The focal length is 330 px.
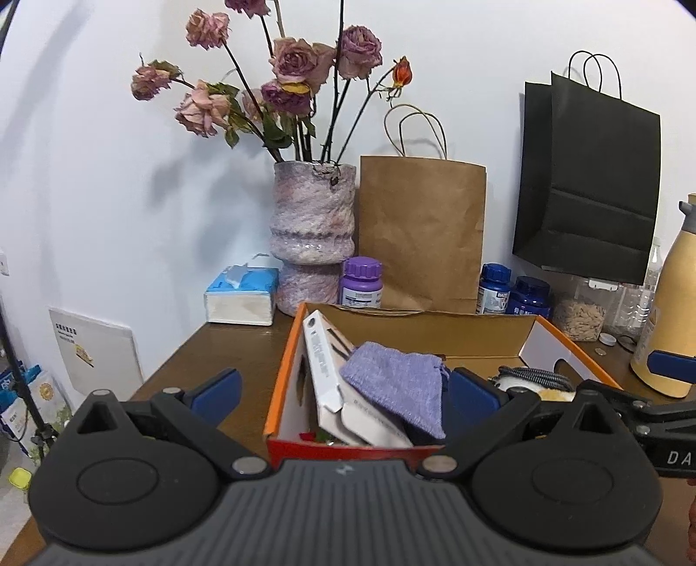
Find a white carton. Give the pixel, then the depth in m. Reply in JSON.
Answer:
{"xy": [324, 370], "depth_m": 0.243}

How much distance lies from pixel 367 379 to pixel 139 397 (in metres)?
0.25

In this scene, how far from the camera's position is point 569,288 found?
1.515 ft

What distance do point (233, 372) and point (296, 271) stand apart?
361mm

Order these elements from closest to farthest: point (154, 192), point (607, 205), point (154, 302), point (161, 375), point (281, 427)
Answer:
point (281, 427), point (161, 375), point (607, 205), point (154, 192), point (154, 302)

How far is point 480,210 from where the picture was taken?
1.540ft

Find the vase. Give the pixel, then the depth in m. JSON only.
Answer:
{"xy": [313, 235], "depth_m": 0.445}

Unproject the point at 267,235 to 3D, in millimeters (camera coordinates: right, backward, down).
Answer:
(-146, -585, -102)

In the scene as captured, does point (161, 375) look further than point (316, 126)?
No

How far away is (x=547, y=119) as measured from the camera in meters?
0.38

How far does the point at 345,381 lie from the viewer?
232 millimetres

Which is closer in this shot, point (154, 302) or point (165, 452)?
point (165, 452)

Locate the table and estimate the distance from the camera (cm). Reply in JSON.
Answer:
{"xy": [218, 348], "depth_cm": 39.9}

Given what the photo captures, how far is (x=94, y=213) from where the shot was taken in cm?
60.6

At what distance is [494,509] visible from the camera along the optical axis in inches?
1.68

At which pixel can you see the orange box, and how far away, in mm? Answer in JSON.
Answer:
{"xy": [279, 383], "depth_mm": 232}

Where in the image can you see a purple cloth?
[396,383]

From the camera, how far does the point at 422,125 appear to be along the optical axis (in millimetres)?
488

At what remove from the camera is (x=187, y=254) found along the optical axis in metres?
0.61

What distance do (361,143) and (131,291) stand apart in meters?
0.62

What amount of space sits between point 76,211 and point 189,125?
58.3cm

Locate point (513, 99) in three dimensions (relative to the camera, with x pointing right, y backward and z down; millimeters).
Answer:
(298, -448, -338)
